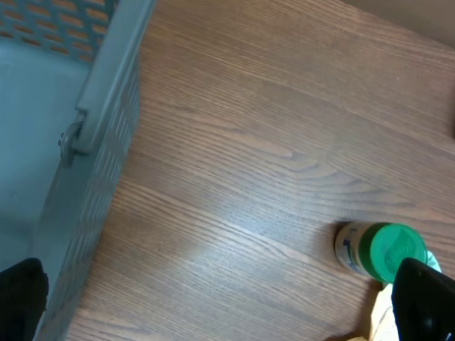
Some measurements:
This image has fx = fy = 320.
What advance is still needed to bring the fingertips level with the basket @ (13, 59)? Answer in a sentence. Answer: Moving straight along its axis, the tool tip reaches the level of the basket @ (13, 59) after 370 mm.
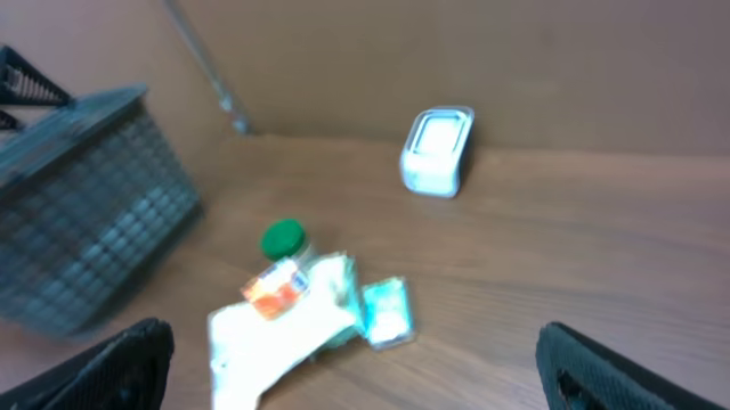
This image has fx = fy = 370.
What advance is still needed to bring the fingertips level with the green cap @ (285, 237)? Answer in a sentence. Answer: Moving straight along its axis, the tool tip reaches the level of the green cap @ (285, 237) after 381 mm.
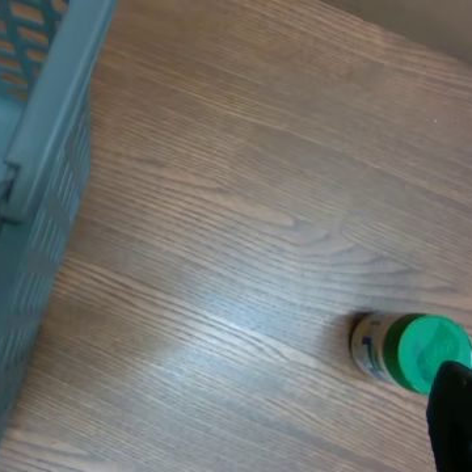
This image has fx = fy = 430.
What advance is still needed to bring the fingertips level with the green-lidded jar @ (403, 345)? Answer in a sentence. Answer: Moving straight along its axis, the tool tip reaches the level of the green-lidded jar @ (403, 345) after 157 mm.
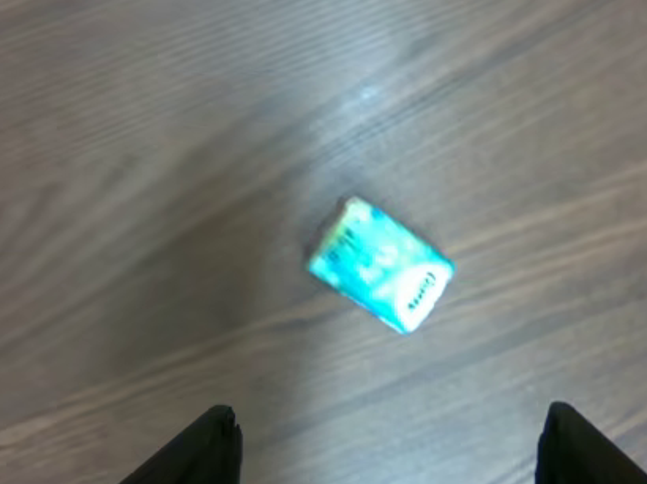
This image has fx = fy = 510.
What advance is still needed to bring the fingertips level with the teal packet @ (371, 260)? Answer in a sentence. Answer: Moving straight along its axis, the tool tip reaches the level of the teal packet @ (371, 260) after 188 mm.
